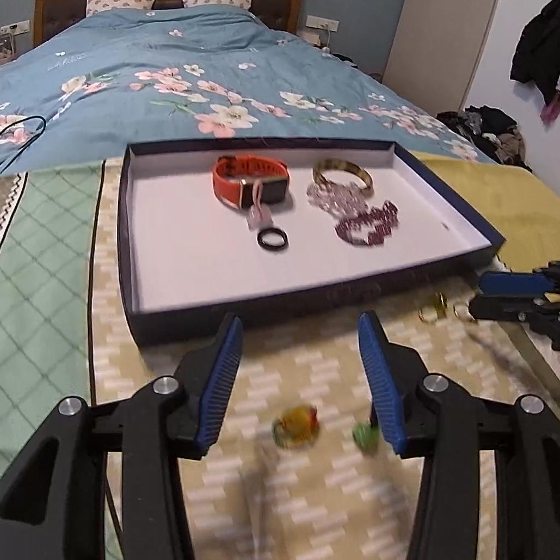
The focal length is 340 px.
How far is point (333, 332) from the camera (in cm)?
19.7
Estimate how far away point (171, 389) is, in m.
0.071
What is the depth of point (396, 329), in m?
0.207
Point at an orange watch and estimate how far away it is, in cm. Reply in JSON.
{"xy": [235, 189], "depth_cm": 25.8}
